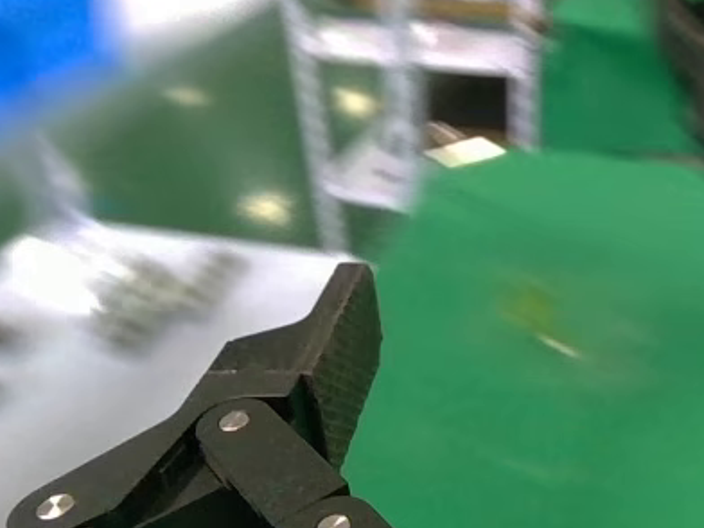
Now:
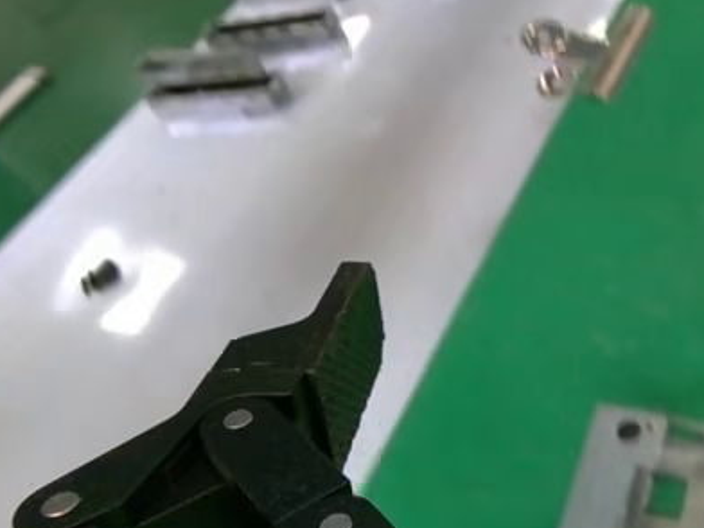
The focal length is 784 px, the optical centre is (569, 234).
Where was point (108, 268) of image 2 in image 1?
out of view
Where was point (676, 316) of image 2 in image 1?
out of view
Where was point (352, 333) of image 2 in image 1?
on the gripper
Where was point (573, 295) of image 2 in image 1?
out of view
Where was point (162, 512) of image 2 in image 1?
on the gripper
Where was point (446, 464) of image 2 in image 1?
out of view
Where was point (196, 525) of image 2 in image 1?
on the gripper
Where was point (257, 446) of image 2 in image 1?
on the gripper
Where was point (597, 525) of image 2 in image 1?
out of view
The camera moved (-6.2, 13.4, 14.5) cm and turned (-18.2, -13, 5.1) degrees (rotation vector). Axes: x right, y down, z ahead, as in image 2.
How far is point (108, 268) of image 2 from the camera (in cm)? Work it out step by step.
Same point in image 1: out of view, so can't triangulate
Depth by eye ≈ 46.9 cm
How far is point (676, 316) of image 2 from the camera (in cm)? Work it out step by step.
Same point in image 1: out of view, so can't triangulate
Depth by eye ≈ 30.4 cm
